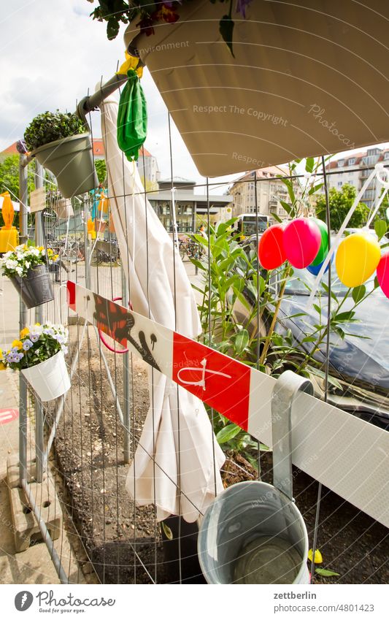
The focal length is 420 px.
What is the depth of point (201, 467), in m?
0.993
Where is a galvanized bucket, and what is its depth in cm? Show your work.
Position in the image: (260, 513)
Opposite edges: (241, 582), (295, 374)
Size in the image = √((295 − 241)² + (582 − 374)²) = 215 px
Physical size ≈ 30.2 cm
Distance = focal length × physical size ÷ size in the image = 420 × 30.2 ÷ 215 = 59.0 cm
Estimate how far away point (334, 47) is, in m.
0.427
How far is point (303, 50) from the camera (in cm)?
44.0
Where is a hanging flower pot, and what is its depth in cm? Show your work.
Position in the image: (63, 151)
Opposite edges: (41, 114), (87, 190)
Size in the image = √((87 − 41)² + (190 − 114)²) = 89 px
Physical size ≈ 22.6 cm
Distance = focal length × physical size ÷ size in the image = 420 × 22.6 ÷ 89 = 106.7 cm
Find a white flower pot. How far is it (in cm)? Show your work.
Position in the image: (49, 377)
Opposite edges: (35, 391), (65, 363)
Size in the image = √((65 − 35)² + (391 − 363)²) = 41 px
Physical size ≈ 12.8 cm
Distance = focal length × physical size ÷ size in the image = 420 × 12.8 ÷ 41 = 131.1 cm
